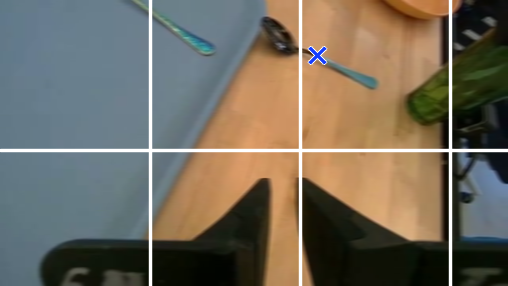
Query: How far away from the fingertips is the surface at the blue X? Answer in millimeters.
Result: About 320 mm from the surface at the blue X.
